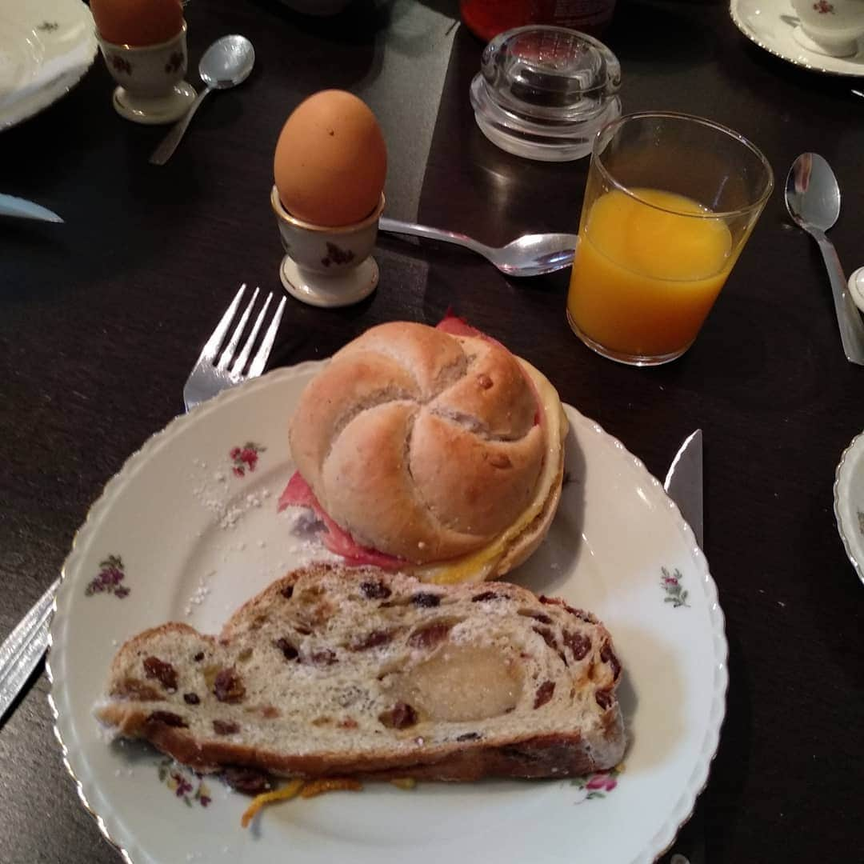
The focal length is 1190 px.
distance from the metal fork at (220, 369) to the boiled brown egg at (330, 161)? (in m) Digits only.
0.083
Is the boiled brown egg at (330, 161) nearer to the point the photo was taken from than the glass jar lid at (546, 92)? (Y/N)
Y.
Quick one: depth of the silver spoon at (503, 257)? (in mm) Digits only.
481
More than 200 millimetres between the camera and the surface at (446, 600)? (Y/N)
Y.
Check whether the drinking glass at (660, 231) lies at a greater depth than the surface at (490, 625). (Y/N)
Y.
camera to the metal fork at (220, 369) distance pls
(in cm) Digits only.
42.8
